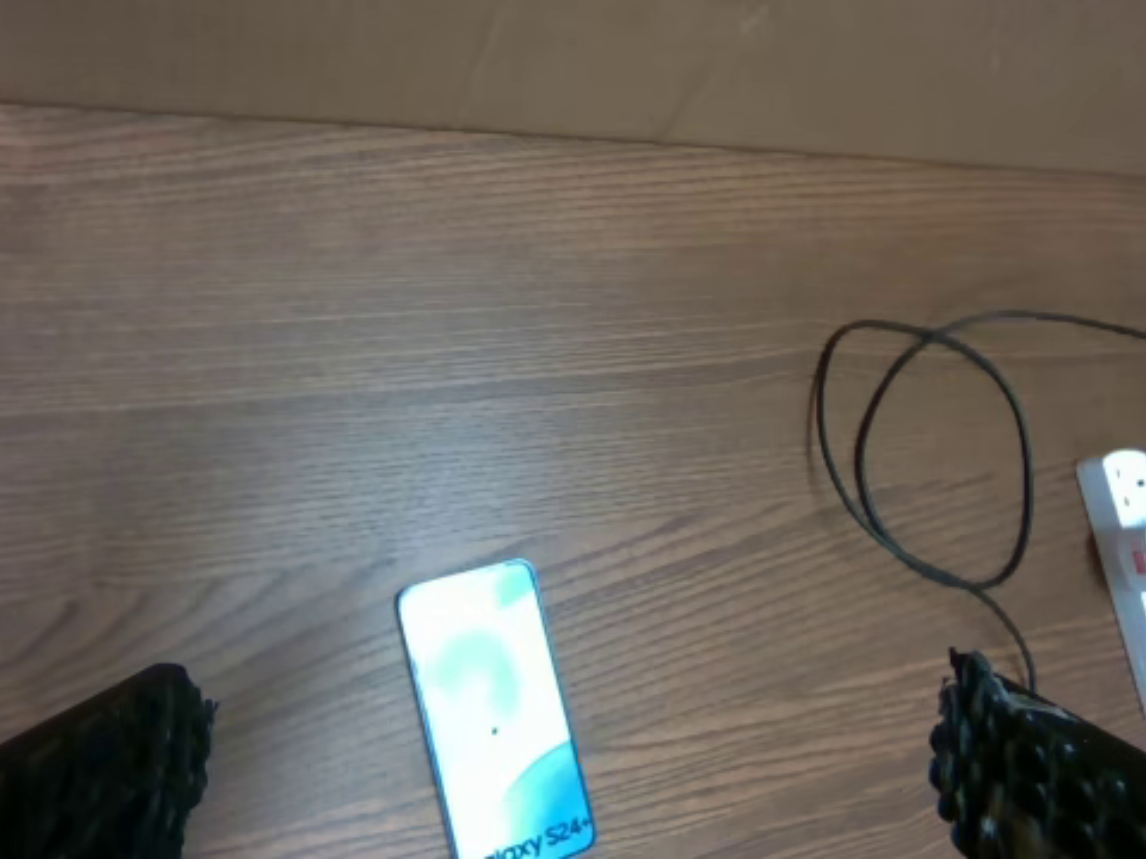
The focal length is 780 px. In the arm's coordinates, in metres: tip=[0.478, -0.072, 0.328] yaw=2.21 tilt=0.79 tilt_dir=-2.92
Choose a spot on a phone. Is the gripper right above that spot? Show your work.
Phone: at (469, 612)
Going straight down, the gripper lands at: (331, 644)
Gap right in the image ≈ 0.068 m
Gap up in the image ≈ 0.017 m
Image right, in the arm's axes = (cos(yaw), sin(yaw)) = (cos(2.21), sin(2.21)) = (-0.597, 0.803)
Image up, in the arm's axes = (-sin(yaw), cos(yaw)) = (-0.803, -0.597)
Move = gap right × image right + gap up × image up = 0.068 × (-0.597, 0.803) + 0.017 × (-0.803, -0.597) = (-0.054, 0.044) m
New position = tip + move = (0.478, -0.072) + (-0.054, 0.044) = (0.424, -0.028) m
Distance to move = √((-0.054)² + 0.044²) = 0.070 m
Lined up (within 0.02 m)? 0.070 ≥ 0.02, so no
